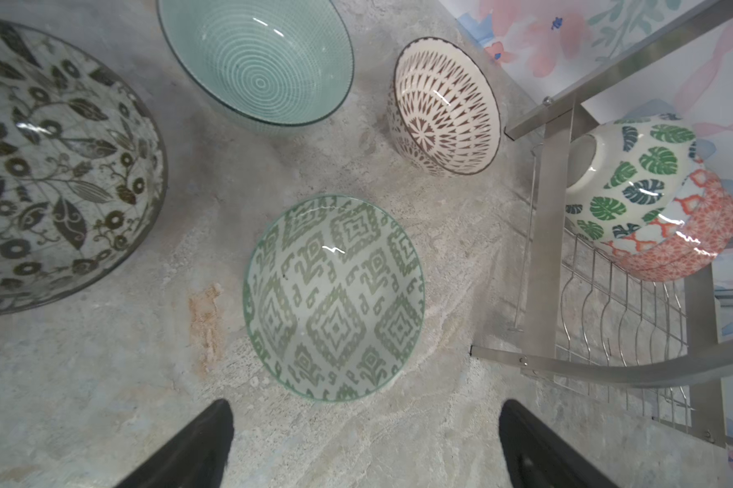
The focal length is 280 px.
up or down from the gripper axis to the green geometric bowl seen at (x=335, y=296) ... down
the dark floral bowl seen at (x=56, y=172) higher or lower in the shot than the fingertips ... higher
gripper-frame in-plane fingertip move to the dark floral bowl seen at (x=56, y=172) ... 0.17 metres left, 0.06 metres up
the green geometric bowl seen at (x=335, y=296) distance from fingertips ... 0.13 metres
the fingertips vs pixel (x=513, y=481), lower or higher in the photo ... higher
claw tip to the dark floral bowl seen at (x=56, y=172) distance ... 0.21 metres
